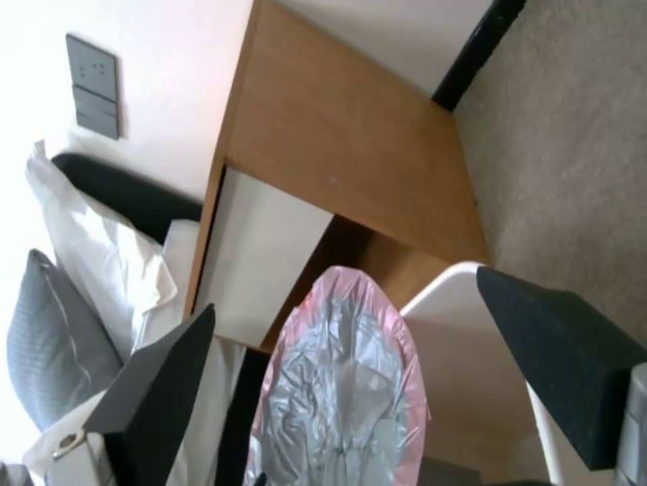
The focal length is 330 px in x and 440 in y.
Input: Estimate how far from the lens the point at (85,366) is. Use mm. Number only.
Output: 708
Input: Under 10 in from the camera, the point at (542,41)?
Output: No.
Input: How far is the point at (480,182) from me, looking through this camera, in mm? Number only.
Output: 596
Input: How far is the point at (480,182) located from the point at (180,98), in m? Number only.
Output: 0.633
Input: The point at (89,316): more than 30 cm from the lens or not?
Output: Yes.
